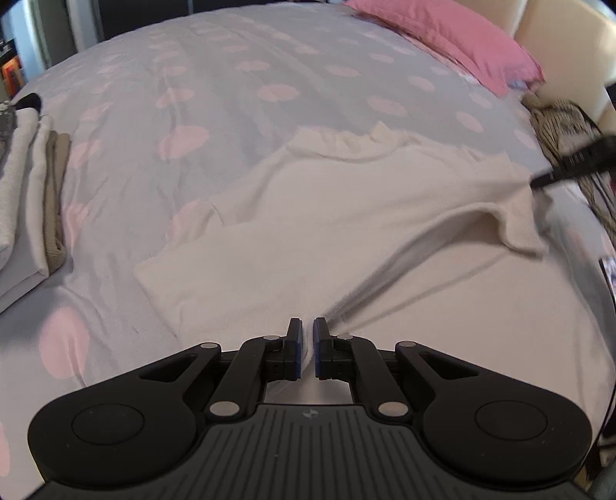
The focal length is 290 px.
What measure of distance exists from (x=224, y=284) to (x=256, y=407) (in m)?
0.150

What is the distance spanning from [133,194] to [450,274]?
1.134 ft

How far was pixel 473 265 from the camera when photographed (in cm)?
26.5

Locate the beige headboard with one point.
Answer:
(558, 50)

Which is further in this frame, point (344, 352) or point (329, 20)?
point (329, 20)

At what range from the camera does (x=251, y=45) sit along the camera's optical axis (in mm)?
561

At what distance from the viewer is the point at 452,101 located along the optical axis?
0.491 meters

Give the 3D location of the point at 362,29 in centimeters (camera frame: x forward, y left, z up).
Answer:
(76.6, -18.4, 80.5)

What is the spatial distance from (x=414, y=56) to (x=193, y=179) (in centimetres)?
74.3

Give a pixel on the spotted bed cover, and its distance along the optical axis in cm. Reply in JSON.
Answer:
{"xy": [239, 77], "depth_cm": 44.0}

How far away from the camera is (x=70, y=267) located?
0.217m

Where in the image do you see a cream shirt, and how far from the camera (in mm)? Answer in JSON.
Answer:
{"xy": [346, 214], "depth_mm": 256}

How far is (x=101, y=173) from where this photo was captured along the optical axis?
0.942ft

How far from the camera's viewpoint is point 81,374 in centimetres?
16.8

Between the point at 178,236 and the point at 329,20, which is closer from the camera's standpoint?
the point at 178,236

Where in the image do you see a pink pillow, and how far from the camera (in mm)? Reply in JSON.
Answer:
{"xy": [453, 39], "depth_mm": 635}

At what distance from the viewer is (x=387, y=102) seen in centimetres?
43.5

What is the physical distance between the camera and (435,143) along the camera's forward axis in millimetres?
375

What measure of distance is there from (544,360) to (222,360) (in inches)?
12.33

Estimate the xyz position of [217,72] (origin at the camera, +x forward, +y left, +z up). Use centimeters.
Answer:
(45.3, 18.0, 35.7)

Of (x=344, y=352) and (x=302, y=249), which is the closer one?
(x=344, y=352)
